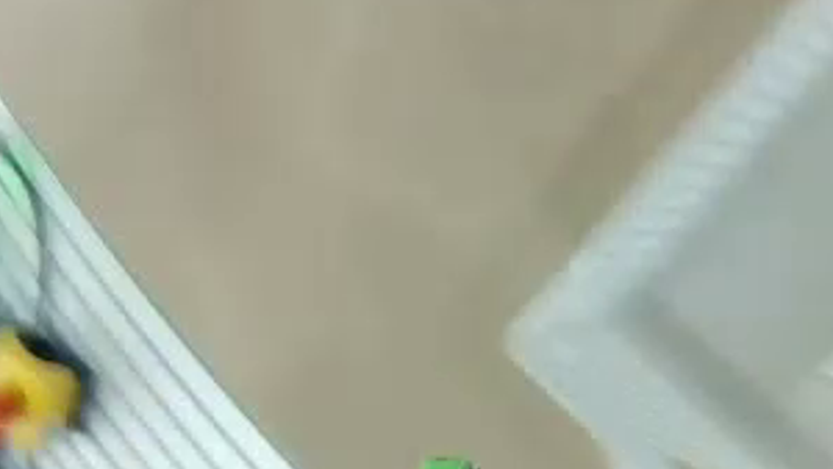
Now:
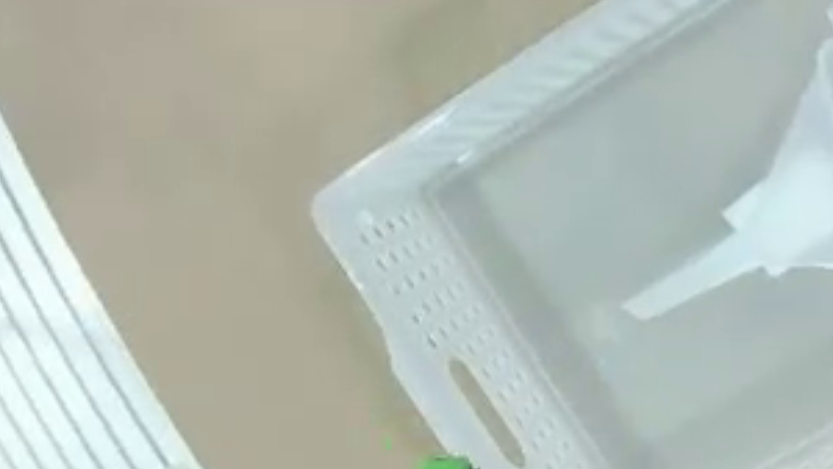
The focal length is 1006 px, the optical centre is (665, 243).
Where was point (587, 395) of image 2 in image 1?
[817, 466]
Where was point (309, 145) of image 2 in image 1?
[496, 302]
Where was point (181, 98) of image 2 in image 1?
[366, 290]
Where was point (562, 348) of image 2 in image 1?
[782, 427]
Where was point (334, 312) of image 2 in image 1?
[558, 451]
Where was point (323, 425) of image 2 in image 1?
out of view
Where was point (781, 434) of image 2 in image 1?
out of view
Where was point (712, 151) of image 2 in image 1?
out of view
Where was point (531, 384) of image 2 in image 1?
out of view
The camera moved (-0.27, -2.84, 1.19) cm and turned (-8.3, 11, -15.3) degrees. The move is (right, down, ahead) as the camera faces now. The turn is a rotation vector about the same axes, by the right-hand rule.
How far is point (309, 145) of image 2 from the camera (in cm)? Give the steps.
In image 1: (496, 302)
Lens distortion: too large to triangulate
Estimated depth: about 43.1 cm
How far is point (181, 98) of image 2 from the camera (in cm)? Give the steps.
In image 1: (366, 290)
Lens distortion: too large to triangulate
Estimated depth: about 43.4 cm
